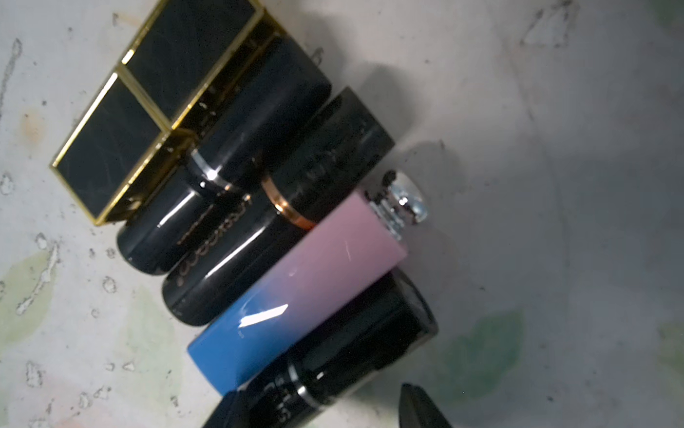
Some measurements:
If you stretched a string from point (540, 407) straight to point (92, 153), how long would it be? Tell me briefly.
Answer:
About 14.5 centimetres, straight-line.
If you stretched a string from point (24, 8) straight to point (221, 346), how long would it be? Tell me briefly.
Answer:
About 12.8 centimetres, straight-line.
If you stretched a string from point (295, 257) straight to point (327, 157), how long would it be? Tell me briefly.
Answer:
About 2.5 centimetres, straight-line.
If I'm looking through this camera, how far away is point (295, 257)? Tell me briefly.
Answer:
Looks like 8.5 centimetres.
Give me the range from the camera to point (510, 26). Answer in a sentence.
Answer:
It's roughly 8.7 centimetres from the lens.
Depth to point (221, 346), please. Tell me briefly.
Answer:
Roughly 9.2 centimetres.
Judge whether point (92, 153) lies more than 4 centimetres away from the camera. (yes/no)
Answer:
Yes.
depth of point (24, 8)
Tell me briefly.
Answer:
Maybe 10.6 centimetres.
